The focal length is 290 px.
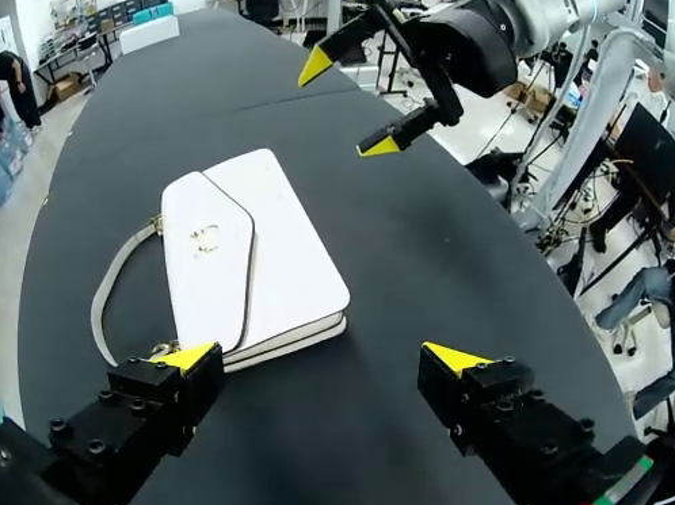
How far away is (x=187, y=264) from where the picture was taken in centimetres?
21.3

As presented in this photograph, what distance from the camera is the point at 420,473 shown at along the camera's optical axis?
0.182 m

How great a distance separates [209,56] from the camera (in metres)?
0.670

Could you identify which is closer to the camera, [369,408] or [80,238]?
[369,408]

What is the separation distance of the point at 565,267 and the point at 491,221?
0.823 metres

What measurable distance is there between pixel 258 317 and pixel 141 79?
0.864 m

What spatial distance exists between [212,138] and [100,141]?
27.7 centimetres

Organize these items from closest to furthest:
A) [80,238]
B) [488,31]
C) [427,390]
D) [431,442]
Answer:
[427,390] → [488,31] → [431,442] → [80,238]

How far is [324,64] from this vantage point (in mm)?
200

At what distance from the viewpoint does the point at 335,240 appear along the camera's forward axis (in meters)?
0.309

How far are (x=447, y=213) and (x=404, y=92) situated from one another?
234.0 cm

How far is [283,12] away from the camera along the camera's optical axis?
3579 millimetres

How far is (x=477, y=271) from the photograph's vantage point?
0.998 feet

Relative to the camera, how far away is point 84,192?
318mm

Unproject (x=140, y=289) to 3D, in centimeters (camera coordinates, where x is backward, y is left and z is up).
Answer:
(-25.0, 20.7, -4.0)

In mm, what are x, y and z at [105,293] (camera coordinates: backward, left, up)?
(-236, 254, -46)

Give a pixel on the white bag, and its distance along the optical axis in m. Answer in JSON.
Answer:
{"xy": [259, 259], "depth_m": 0.221}

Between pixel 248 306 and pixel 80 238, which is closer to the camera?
pixel 248 306
